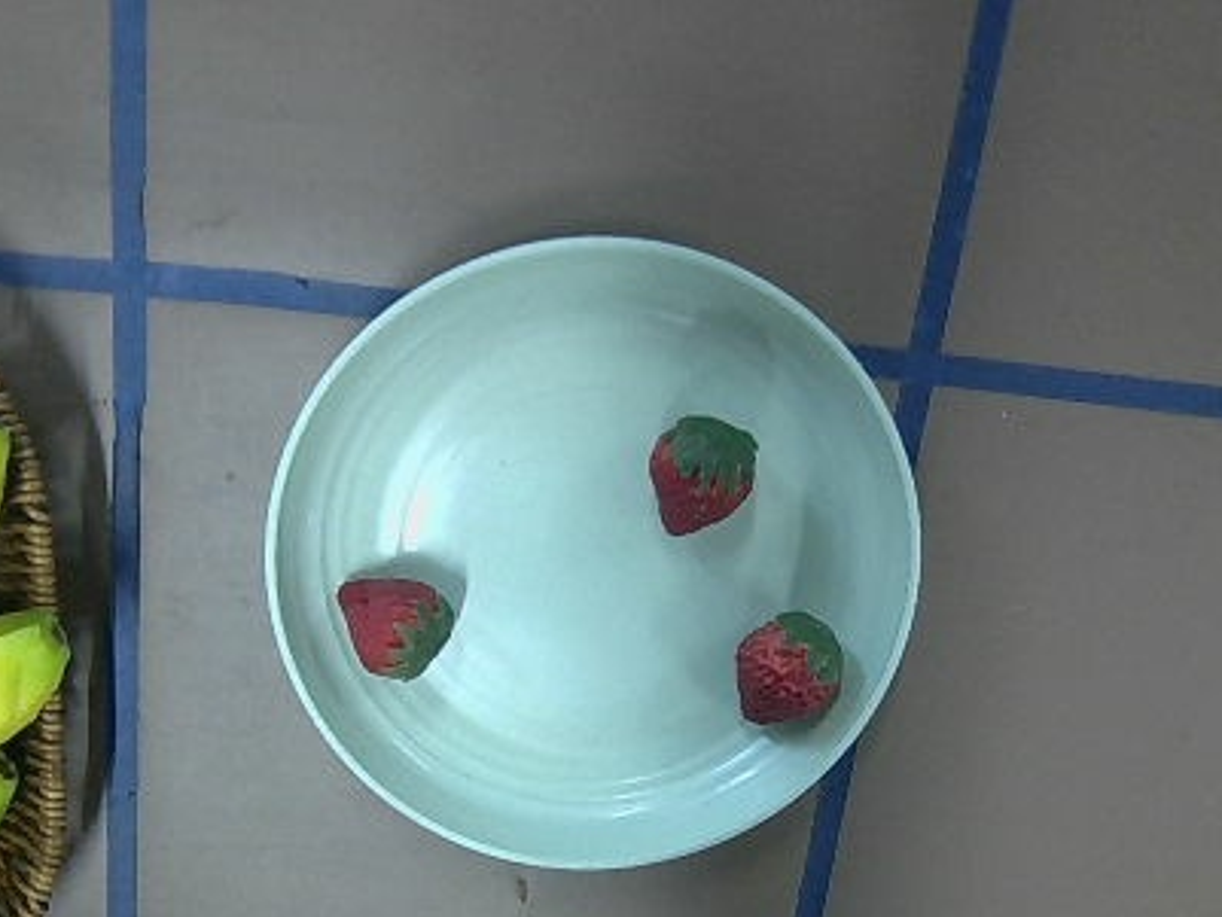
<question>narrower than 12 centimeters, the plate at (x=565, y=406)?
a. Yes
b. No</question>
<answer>b.</answer>
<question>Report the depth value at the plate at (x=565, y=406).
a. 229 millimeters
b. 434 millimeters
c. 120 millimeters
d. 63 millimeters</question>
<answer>b.</answer>
